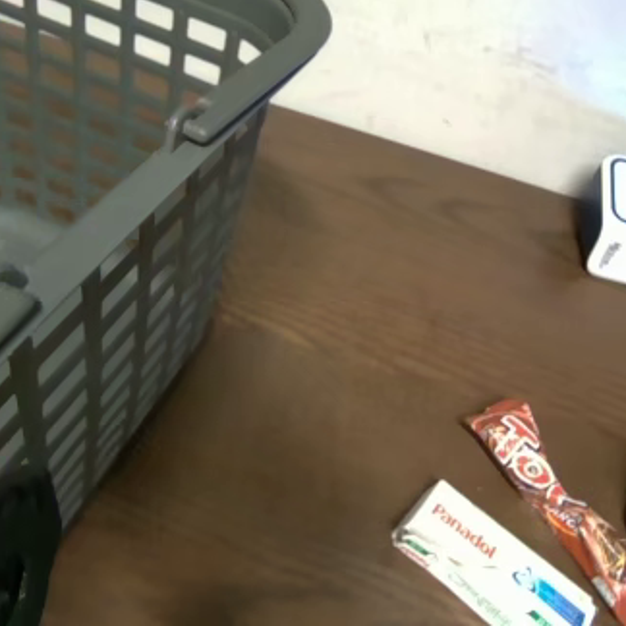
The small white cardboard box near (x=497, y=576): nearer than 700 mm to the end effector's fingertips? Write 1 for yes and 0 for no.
1
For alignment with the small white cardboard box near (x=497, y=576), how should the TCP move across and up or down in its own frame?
right by 94 mm, down by 273 mm
